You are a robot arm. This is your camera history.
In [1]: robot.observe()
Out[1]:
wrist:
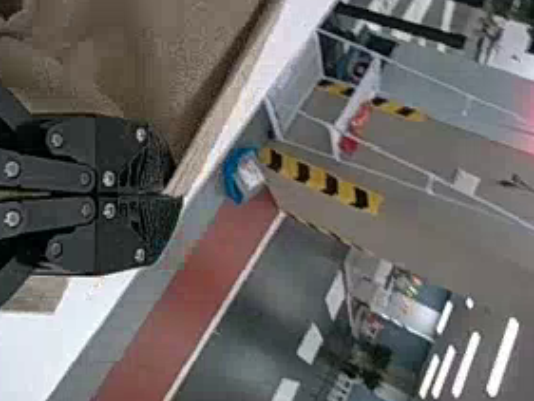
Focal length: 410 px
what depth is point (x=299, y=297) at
roughly 508 cm

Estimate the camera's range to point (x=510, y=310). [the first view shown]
roughly 239 cm

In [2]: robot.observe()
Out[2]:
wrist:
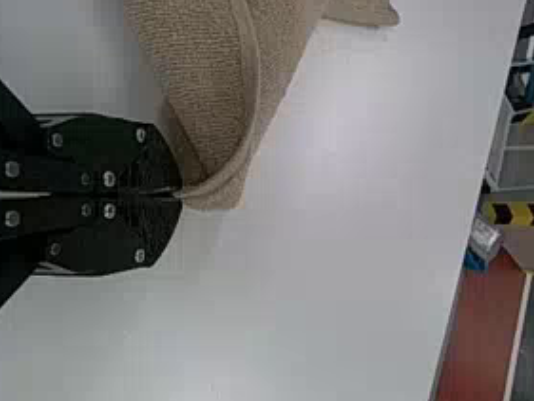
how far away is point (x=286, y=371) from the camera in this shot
roughly 28 cm

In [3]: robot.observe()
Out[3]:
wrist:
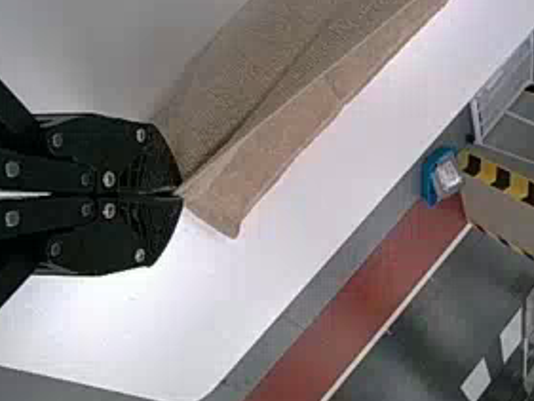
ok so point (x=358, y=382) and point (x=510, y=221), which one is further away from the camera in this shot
point (x=358, y=382)

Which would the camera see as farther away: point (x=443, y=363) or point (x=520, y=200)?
point (x=443, y=363)

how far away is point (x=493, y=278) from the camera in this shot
roughly 409 cm

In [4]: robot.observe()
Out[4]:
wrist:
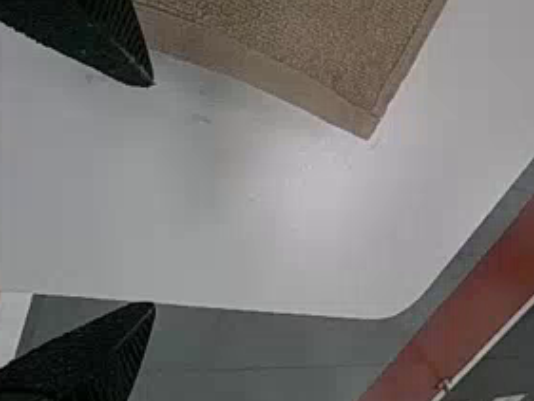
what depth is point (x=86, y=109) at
roughly 21 cm

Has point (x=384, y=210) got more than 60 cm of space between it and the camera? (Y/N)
N

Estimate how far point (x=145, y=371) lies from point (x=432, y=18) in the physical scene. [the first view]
roughly 519 cm

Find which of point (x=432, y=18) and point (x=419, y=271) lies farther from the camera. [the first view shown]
point (x=432, y=18)

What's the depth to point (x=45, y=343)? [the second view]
roughly 20 cm

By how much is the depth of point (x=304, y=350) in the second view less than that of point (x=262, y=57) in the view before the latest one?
7 cm

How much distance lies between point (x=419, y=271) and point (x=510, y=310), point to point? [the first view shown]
roughly 60 cm

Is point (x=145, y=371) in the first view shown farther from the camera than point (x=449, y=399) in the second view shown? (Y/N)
Y

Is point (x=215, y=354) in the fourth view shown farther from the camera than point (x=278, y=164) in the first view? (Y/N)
N

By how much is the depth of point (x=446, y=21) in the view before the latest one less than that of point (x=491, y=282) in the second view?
176 cm

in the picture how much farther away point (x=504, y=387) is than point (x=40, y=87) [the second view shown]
roughly 216 cm

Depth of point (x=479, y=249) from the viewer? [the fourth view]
roughly 191 cm

